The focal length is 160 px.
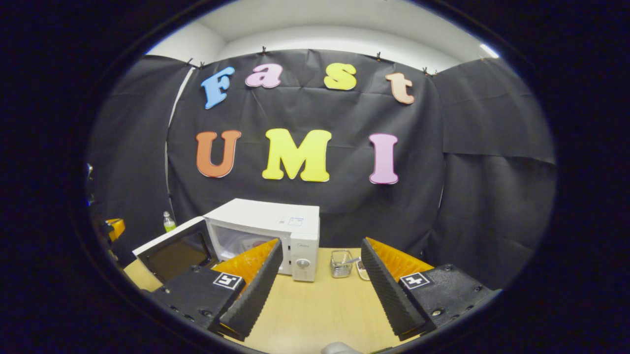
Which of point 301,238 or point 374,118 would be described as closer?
point 301,238

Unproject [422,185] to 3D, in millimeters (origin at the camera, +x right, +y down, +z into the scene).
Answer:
(643, 26, 802)

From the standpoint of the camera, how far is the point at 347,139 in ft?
2.65

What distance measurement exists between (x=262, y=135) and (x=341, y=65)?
71.6cm

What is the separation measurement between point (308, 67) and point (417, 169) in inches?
38.20

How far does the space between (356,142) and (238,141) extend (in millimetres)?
633

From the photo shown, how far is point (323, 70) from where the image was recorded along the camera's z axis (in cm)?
74.2

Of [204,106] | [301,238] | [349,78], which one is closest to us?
[301,238]

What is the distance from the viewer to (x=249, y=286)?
0.212 ft

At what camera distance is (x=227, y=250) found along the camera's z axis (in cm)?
51.1

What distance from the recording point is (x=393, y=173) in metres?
0.80

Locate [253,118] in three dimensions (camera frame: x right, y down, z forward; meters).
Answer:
(-0.351, -0.394, 0.763)

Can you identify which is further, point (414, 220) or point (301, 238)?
point (414, 220)

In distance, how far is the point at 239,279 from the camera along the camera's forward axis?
64 mm

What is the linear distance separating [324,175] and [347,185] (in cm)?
13.3

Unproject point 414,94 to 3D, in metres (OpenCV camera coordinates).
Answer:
(0.647, -0.652, 0.735)

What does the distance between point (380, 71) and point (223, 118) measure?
1.04 meters

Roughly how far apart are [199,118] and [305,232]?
0.86 m

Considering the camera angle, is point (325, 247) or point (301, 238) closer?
point (301, 238)

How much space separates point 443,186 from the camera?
0.79m

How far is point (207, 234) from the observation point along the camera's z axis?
0.42 m

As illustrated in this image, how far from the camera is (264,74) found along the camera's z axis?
722 mm

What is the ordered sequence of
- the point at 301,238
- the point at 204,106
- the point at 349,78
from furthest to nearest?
1. the point at 349,78
2. the point at 204,106
3. the point at 301,238
